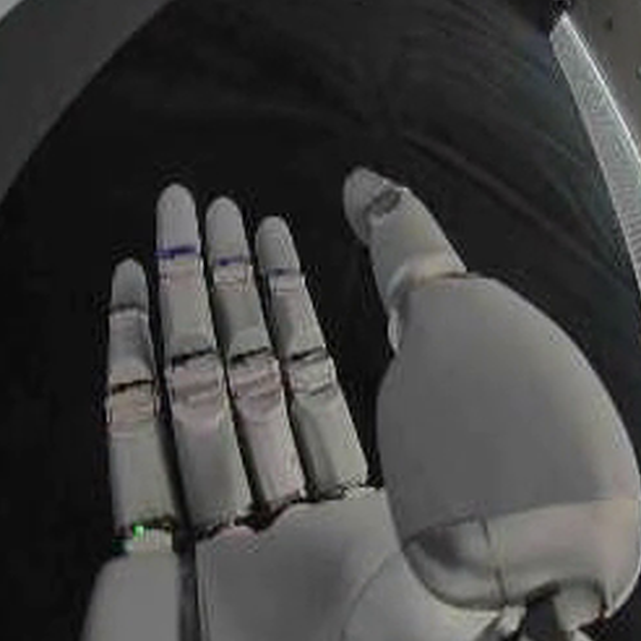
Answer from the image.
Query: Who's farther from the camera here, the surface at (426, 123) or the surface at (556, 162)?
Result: the surface at (556, 162)
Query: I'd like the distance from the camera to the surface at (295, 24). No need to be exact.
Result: 93 cm
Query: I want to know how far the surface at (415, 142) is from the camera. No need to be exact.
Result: 89 cm
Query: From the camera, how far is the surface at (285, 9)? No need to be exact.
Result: 95 cm
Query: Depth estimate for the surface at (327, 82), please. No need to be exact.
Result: 86 cm
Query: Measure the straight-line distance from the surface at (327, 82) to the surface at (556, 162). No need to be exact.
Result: 97 cm
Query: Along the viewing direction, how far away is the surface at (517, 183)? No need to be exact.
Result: 98 cm
